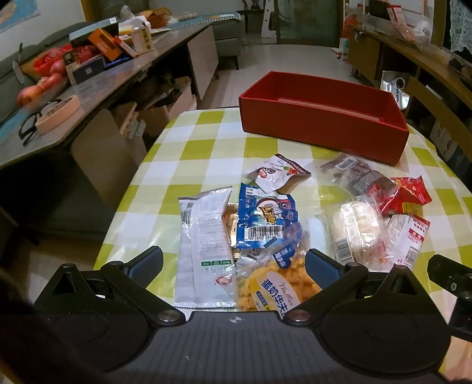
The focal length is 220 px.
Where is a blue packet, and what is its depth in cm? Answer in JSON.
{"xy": [264, 215], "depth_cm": 23.9}
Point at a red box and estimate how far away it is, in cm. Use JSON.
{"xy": [345, 116], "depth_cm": 28.4}
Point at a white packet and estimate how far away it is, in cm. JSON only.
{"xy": [205, 253], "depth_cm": 22.9}
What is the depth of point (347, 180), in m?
0.274
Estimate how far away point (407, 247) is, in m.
0.205
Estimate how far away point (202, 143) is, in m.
0.390
